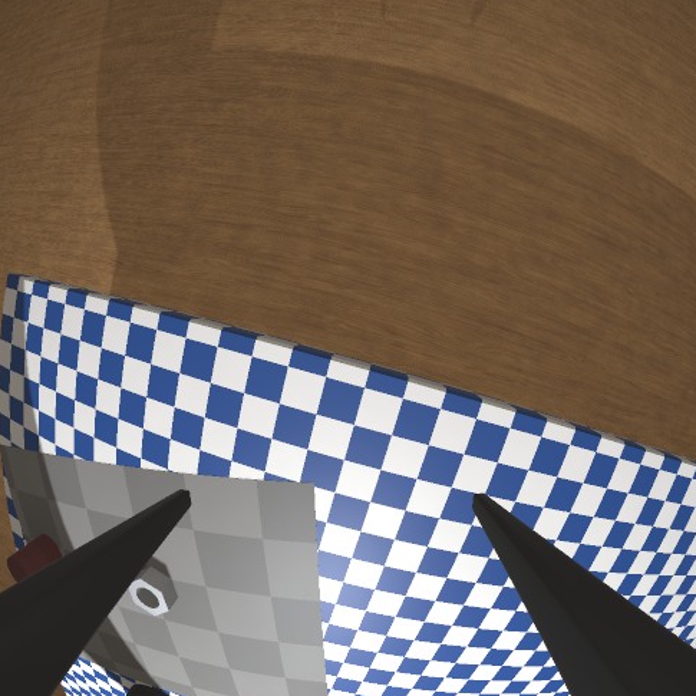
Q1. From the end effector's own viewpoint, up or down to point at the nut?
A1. down

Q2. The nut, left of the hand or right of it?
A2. left

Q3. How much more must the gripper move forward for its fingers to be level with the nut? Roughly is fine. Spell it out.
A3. twelve centimetres

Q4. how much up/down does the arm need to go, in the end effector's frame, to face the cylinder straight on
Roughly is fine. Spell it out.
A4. down fourteen centimetres

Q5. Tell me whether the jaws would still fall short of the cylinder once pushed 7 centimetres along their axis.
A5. yep

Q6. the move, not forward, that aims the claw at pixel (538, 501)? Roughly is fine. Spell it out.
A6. right fourteen centimetres and down six centimetres

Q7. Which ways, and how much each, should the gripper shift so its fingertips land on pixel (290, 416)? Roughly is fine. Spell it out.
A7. left three centimetres, up zero centimetres and forward twelve centimetres

